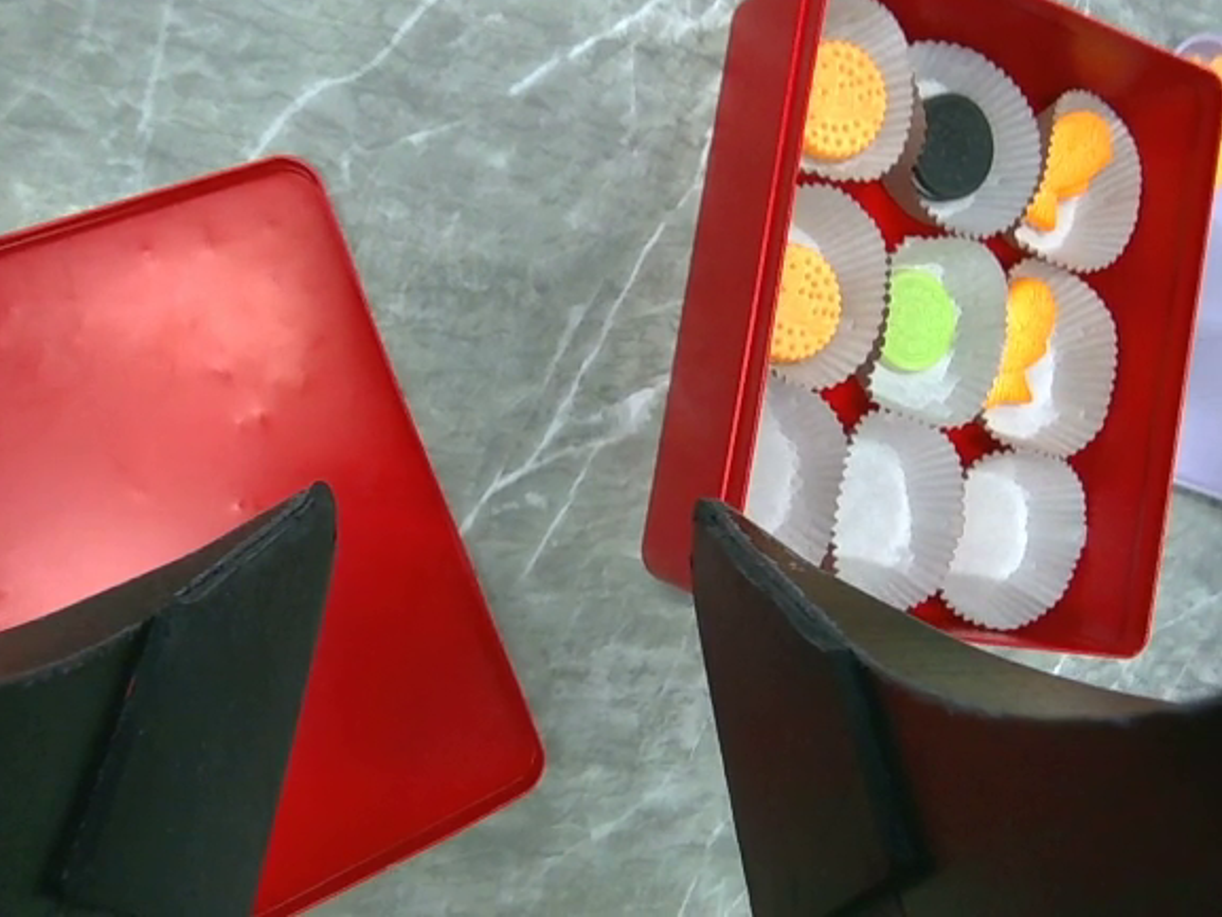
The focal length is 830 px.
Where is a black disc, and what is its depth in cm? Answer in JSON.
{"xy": [954, 166], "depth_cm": 35.7}
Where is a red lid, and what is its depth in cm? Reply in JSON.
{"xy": [111, 382], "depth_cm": 27.4}
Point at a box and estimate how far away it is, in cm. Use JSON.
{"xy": [1057, 49], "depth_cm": 34.0}
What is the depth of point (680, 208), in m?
0.337
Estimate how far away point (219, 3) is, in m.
0.284
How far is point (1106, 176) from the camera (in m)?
0.381
